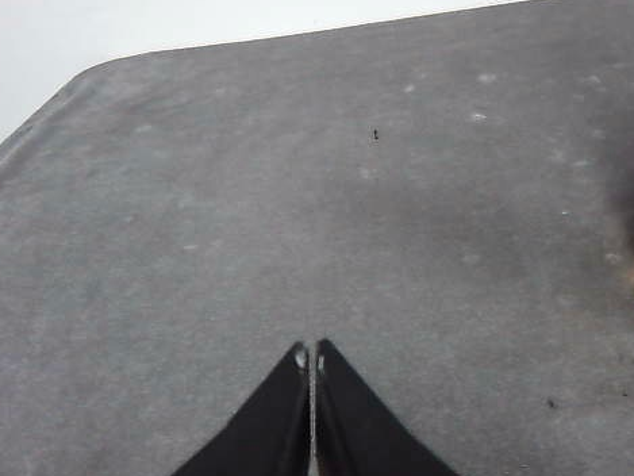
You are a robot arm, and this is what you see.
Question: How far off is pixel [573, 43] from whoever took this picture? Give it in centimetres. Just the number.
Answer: 52.5

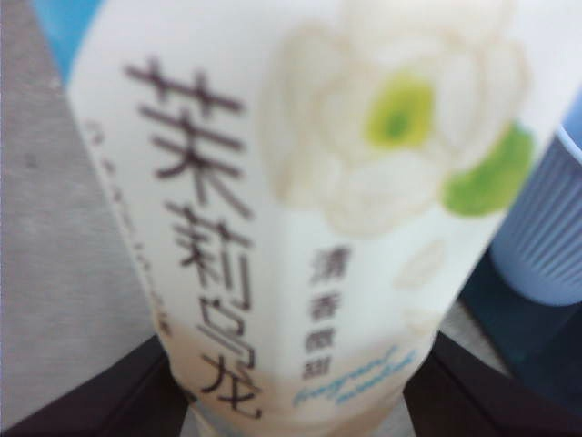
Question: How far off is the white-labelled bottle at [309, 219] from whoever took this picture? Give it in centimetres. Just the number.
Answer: 4.6

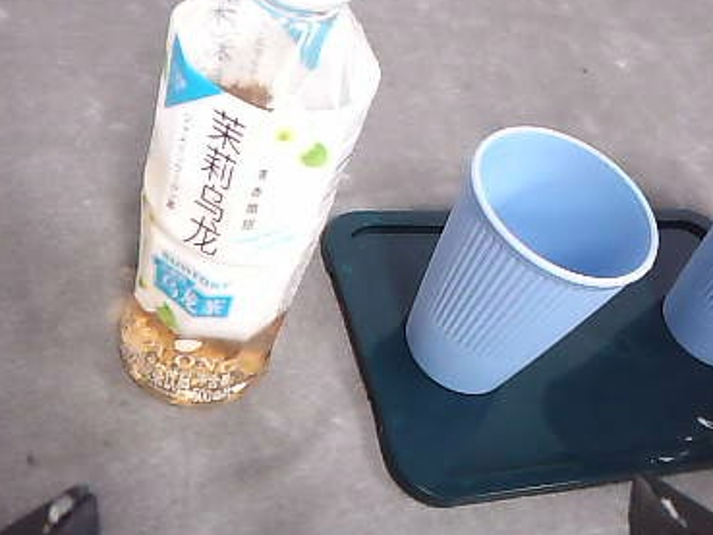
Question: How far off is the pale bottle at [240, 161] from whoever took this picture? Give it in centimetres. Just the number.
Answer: 25.5

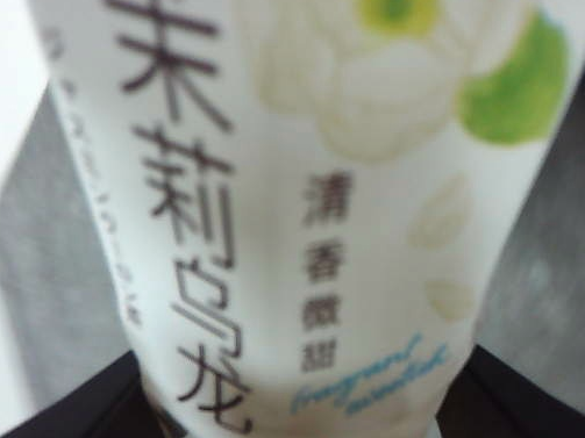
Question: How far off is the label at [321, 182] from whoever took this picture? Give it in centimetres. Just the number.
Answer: 5.2

